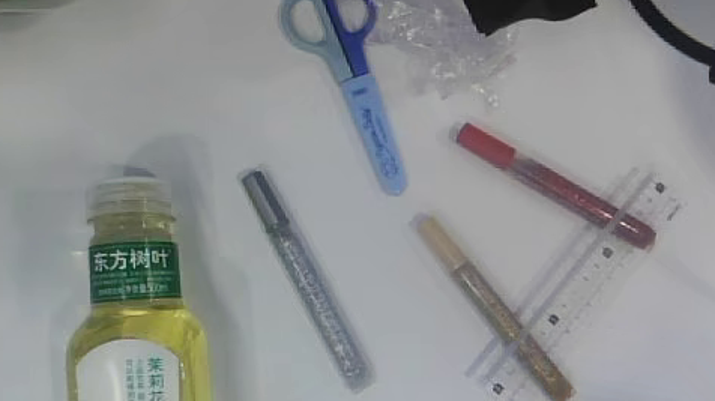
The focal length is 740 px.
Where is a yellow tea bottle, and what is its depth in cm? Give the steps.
Position in the image: (134, 380)
Edges: (67, 365), (209, 358)
Size in the image = √((209 - 67)² + (365 - 358)²) = 142 px
Real size ≈ 6.4 cm
Distance from the camera = focal length · real size / size in the image = 740 · 6.4 / 142 = 33.4 cm
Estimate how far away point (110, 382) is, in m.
0.33
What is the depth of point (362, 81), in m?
0.41
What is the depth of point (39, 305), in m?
0.38
